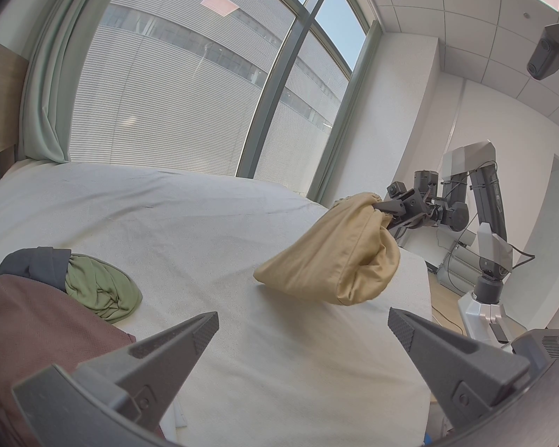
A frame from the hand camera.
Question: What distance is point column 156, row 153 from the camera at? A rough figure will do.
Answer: 106 cm

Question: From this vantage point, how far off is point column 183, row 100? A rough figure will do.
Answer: 100 cm

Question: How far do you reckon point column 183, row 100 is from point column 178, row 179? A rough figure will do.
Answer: 60 cm

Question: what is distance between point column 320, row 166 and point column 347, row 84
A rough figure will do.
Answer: 121 cm

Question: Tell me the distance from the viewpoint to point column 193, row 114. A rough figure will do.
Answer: 110 cm

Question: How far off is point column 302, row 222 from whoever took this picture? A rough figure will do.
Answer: 88 cm

